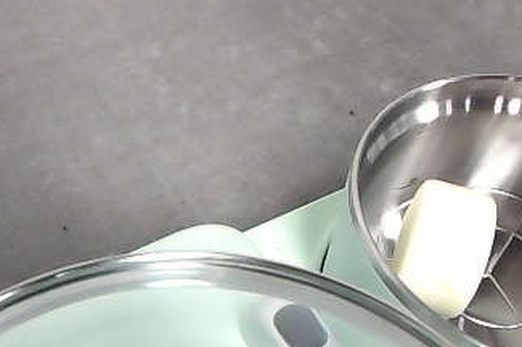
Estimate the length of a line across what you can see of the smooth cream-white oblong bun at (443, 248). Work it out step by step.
Actual size ≈ 4.1 cm
Opposite edges: (398, 236), (488, 260)
Apparent size = √((488 − 398)² + (260 − 236)²) = 93 px
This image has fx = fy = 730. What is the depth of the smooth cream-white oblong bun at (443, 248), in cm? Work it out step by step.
Distance = focal length × actual size / apparent size = 730 × 4.1 / 93 = 32.2 cm
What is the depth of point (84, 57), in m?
0.548
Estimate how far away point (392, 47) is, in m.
0.572
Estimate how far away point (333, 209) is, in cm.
41.3
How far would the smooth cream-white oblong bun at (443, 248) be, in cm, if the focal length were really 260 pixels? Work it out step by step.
Distance = focal length × actual size / apparent size = 260 × 4.1 / 93 = 11.5 cm
